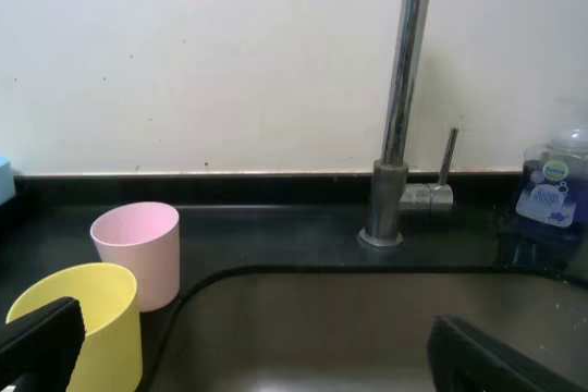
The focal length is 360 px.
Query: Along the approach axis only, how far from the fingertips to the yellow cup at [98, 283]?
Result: 12.9 centimeters
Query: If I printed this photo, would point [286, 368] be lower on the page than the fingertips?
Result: yes
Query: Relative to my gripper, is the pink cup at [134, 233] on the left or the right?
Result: left
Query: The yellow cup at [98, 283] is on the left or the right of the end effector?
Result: left
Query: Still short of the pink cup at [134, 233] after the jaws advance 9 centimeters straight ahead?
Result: yes
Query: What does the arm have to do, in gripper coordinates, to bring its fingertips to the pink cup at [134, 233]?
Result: 11.9 centimeters left, 11.3 centimeters down, 21.2 centimeters forward
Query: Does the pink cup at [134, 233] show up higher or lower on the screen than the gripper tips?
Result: higher
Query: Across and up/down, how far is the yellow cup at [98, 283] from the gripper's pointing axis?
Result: 11.8 centimeters left, 10.2 centimeters down
